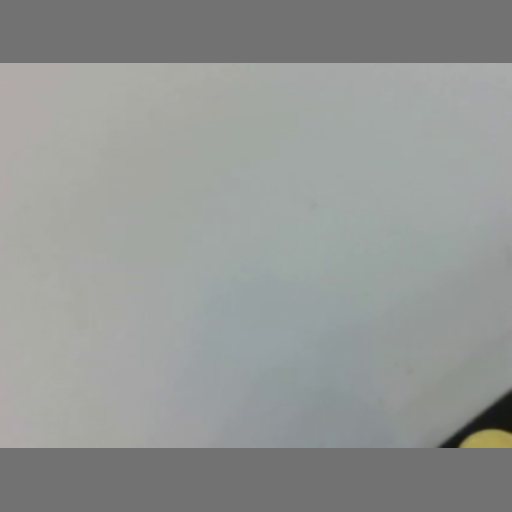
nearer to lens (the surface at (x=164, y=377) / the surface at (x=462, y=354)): the surface at (x=164, y=377)
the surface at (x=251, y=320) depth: 62.2 centimeters
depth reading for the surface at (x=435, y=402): 76.6 centimeters
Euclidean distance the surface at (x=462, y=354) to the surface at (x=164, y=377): 32.4 centimeters
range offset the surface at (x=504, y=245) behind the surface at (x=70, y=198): 19.0 centimeters
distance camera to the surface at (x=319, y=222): 60.6 centimeters
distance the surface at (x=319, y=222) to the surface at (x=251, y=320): 10.2 centimeters
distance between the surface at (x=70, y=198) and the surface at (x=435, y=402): 45.1 centimeters
